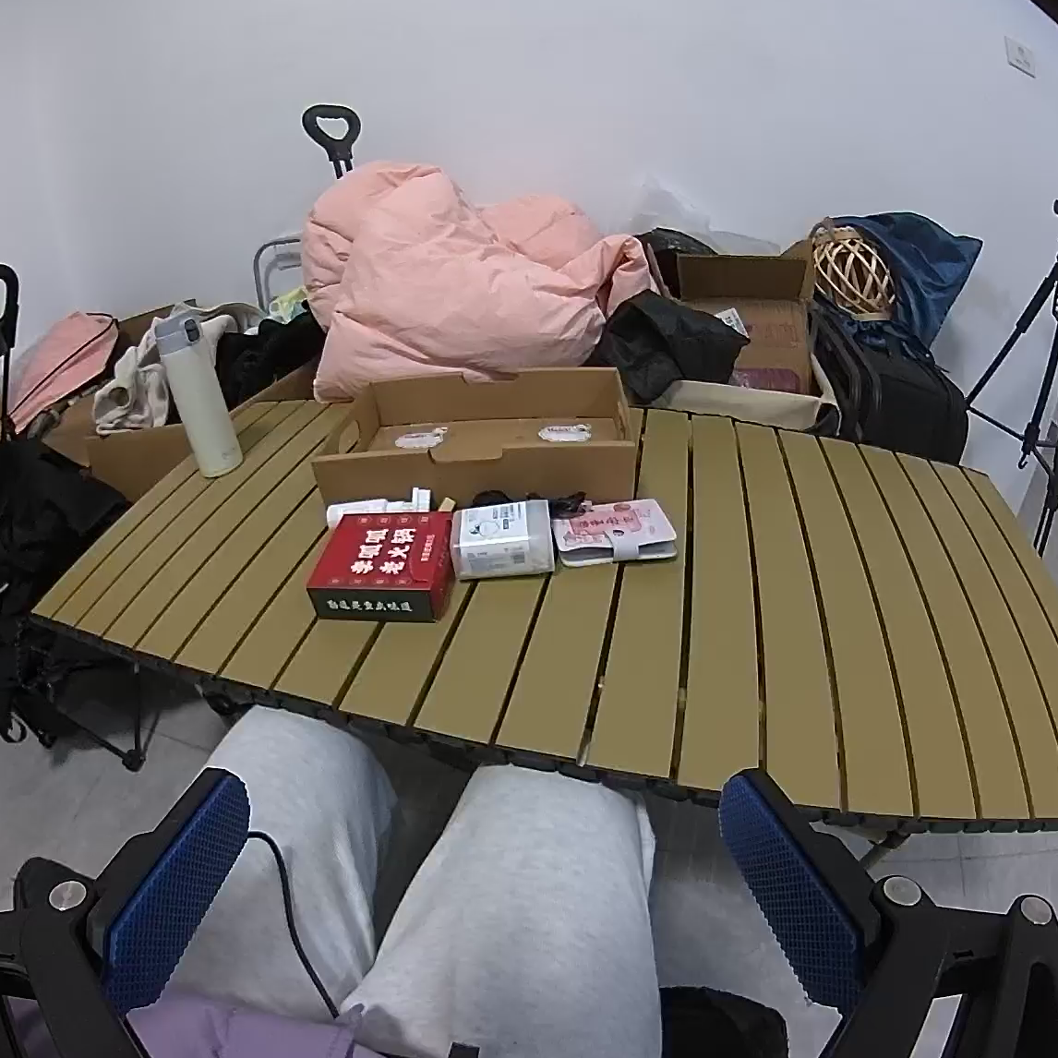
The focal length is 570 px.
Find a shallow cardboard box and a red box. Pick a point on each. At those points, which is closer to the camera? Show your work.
Shallow cardboard box: at (476, 437), depth ≈ 66.4 cm
Red box: at (384, 566), depth ≈ 45.1 cm
Comparison: 45.1 < 66.4
Answer: red box
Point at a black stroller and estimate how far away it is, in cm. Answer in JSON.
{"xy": [51, 516], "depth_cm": 76.8}
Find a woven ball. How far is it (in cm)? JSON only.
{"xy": [856, 278], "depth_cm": 75.9}
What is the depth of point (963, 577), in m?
0.417
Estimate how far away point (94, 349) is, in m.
1.150
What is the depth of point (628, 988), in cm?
24.4
